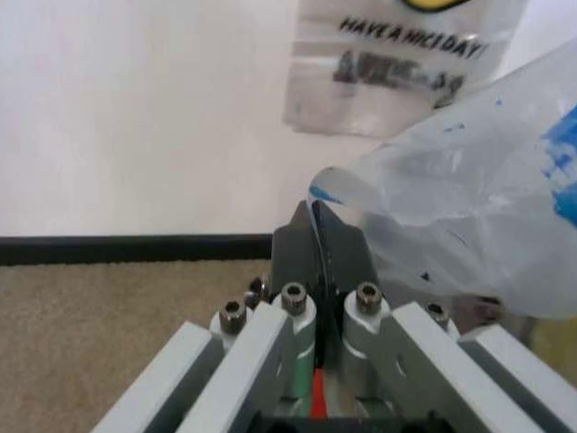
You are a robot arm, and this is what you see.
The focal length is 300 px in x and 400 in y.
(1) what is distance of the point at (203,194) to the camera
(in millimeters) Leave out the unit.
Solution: 488
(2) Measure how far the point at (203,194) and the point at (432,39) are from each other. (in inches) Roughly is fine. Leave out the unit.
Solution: 14
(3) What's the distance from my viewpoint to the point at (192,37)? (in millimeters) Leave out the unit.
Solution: 354
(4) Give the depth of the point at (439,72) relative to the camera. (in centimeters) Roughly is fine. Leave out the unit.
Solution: 41
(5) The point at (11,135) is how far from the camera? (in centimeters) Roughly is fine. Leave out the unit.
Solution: 39
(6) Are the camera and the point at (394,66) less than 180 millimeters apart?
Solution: No
